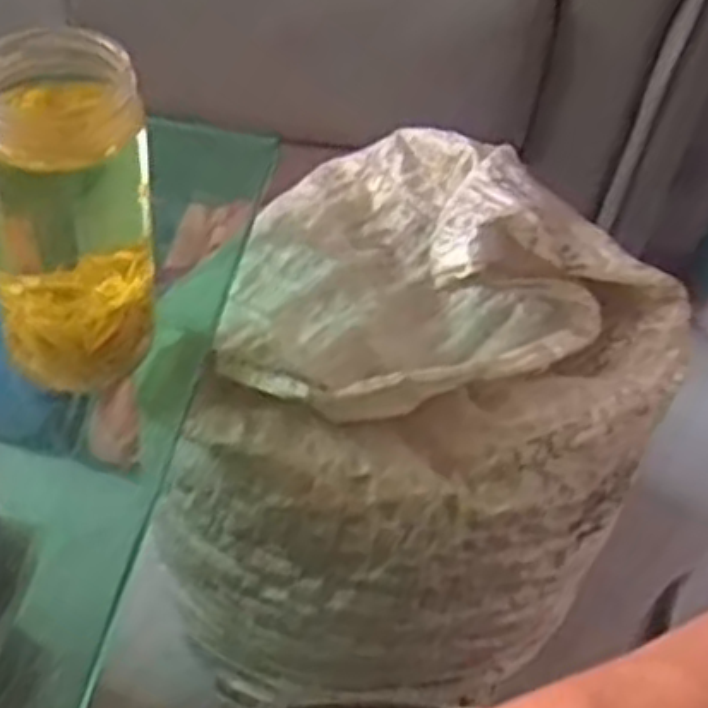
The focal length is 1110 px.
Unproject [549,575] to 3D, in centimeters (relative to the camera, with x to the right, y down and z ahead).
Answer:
(12.9, 14.5, 75.7)

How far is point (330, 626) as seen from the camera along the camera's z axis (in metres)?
0.73

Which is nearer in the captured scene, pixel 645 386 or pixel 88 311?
pixel 88 311

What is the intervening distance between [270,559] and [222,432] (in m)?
0.11

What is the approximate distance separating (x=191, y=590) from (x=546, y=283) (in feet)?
1.09

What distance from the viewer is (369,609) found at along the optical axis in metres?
0.72

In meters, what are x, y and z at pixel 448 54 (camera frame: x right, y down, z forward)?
(0.090, -0.285, 1.038)

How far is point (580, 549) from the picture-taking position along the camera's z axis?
76.4 cm

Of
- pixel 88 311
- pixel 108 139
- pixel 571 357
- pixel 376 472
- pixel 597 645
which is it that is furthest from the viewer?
pixel 597 645

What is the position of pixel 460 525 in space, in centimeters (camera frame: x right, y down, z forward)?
(6.3, 10.1, 68.0)

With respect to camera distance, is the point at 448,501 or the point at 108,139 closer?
the point at 108,139

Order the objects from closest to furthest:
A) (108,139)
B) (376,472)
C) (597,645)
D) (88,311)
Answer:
(108,139), (88,311), (376,472), (597,645)

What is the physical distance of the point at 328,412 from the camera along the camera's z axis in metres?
0.67

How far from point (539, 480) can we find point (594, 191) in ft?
2.06

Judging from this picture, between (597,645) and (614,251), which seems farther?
(597,645)

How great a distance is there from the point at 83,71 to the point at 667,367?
0.45 m

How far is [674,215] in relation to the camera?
1.36m

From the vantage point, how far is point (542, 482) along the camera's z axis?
693mm

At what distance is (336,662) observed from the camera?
0.76 m

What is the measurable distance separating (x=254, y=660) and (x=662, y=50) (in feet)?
2.31

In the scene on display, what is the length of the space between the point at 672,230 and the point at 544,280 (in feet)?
2.42

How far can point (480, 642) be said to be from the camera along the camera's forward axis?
774mm

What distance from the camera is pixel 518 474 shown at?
686 mm
